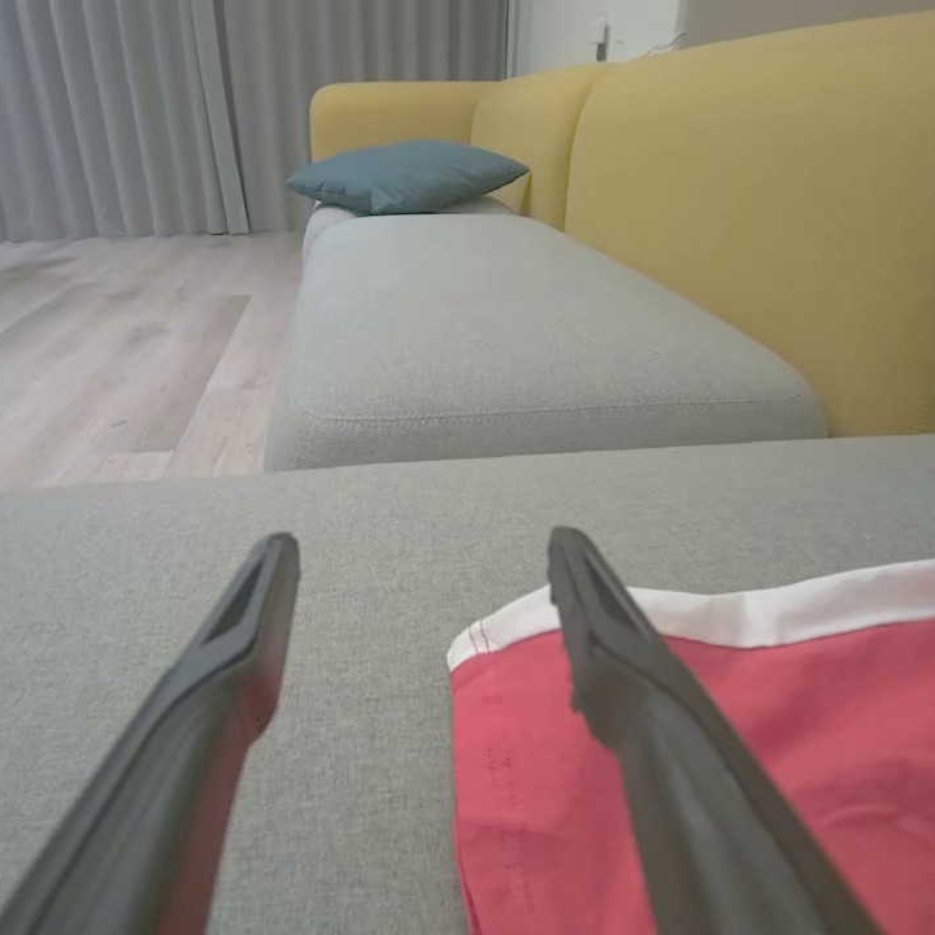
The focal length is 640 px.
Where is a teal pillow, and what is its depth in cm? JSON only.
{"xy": [416, 177], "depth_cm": 153.6}
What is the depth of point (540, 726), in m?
0.204
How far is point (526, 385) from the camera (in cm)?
60.2
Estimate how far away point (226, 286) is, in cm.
240.4
